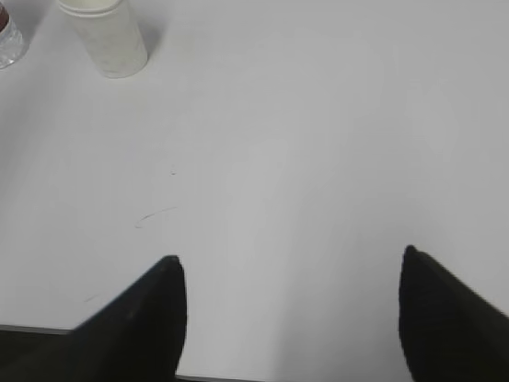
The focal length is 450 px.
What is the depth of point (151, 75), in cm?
46.9
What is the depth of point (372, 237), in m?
0.365
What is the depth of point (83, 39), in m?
0.426
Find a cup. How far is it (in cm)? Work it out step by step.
Position in the image: (103, 28)
Opposite edges: (77, 35), (134, 16)
Apparent size = sqrt((134 - 77)^2 + (35 - 16)^2) = 60 px
Physical size: about 5.4 cm
Depth = focal length * physical size / apparent size = 450 * 5.4 / 60 = 40.5 cm
